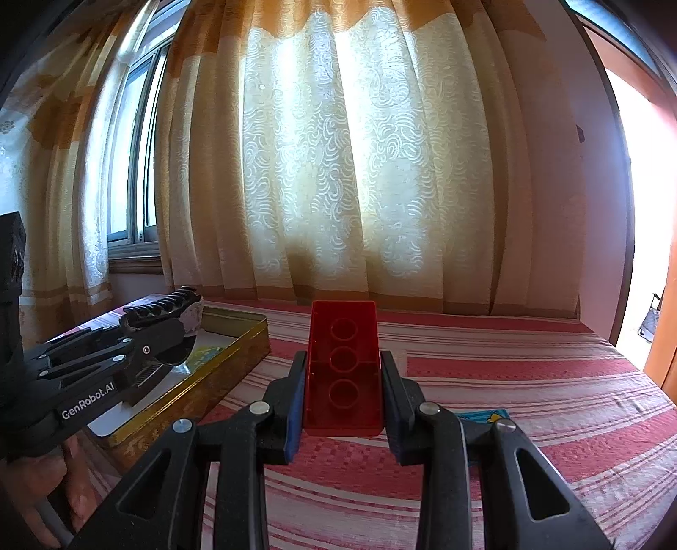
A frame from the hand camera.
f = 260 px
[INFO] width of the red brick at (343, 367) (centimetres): 3.1
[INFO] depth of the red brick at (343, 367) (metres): 0.106
